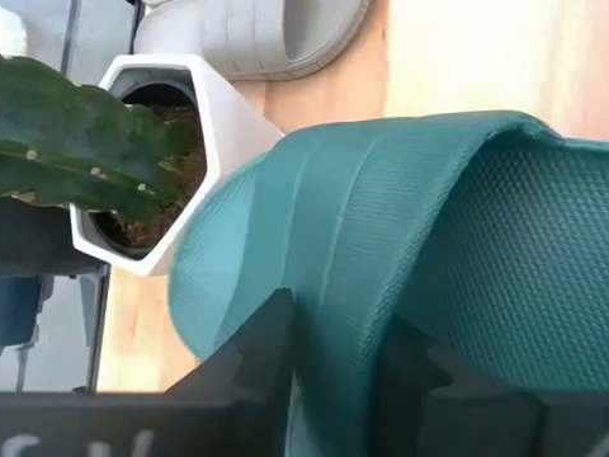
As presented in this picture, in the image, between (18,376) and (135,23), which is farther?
(18,376)

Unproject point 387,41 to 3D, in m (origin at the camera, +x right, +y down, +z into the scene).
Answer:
(0.064, -0.144, 0.319)

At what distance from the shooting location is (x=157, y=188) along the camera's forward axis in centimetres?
23.0

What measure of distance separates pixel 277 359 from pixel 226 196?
0.340 ft

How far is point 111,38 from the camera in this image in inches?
77.11

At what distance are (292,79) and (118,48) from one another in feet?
6.355

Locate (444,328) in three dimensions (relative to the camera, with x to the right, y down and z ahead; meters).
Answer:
(0.036, 0.026, 0.107)

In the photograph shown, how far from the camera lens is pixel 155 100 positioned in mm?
260

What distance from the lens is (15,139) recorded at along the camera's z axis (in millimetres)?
166

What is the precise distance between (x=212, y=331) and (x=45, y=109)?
0.127 meters

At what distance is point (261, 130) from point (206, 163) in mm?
48

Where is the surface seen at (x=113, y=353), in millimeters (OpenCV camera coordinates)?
(-216, 141, 447)

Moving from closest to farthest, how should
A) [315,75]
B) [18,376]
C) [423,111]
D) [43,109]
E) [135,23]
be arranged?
[43,109] → [423,111] → [315,75] → [135,23] → [18,376]

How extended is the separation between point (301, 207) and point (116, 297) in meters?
0.418

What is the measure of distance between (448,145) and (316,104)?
0.914ft

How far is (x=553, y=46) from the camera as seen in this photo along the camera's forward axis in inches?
10.27

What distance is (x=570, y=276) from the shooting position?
0.097 metres

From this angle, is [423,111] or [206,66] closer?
[206,66]

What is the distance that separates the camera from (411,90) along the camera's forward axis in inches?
12.01

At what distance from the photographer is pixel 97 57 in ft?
6.593

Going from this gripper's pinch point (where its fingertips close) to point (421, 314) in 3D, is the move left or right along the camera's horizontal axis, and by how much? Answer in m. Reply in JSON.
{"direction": "right", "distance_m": 0.026}

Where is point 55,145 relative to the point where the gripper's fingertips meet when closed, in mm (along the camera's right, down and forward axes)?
(-119, -57, 71)

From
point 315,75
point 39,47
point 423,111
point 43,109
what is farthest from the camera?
point 39,47

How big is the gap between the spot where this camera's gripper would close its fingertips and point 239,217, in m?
0.058

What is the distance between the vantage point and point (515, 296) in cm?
10.3

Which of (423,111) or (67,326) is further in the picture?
(67,326)

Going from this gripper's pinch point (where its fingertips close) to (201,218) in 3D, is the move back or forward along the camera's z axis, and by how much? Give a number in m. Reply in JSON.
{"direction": "forward", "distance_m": 0.058}
